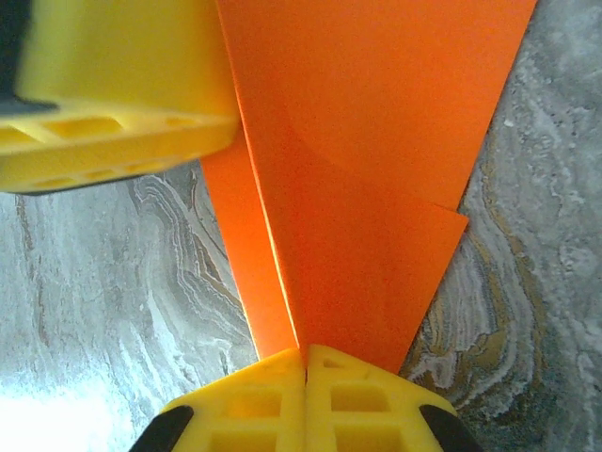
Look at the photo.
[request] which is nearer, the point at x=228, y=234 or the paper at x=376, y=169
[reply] paper at x=376, y=169
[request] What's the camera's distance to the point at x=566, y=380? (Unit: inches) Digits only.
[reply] 3.0
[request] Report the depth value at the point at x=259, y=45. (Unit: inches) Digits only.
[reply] 4.3
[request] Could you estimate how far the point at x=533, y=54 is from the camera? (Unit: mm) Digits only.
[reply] 86
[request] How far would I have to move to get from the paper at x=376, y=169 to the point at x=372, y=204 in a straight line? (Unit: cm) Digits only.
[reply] 0.9
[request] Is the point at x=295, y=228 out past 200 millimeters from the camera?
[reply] Nope
